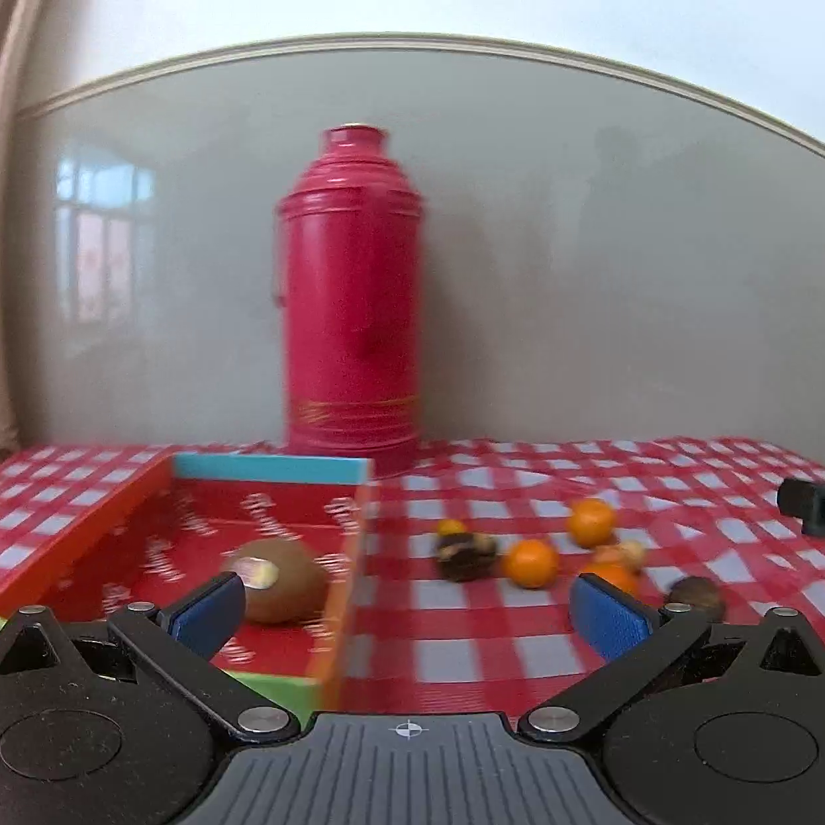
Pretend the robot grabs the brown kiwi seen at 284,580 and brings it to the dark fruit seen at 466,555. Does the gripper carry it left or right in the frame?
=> Right
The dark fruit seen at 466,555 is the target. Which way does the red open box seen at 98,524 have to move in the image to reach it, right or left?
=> Right
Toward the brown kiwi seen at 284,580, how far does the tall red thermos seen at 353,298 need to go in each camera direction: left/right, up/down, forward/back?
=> 1.6 cm left / 20.9 cm down / 18.0 cm back
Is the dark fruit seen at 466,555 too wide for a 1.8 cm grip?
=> Yes
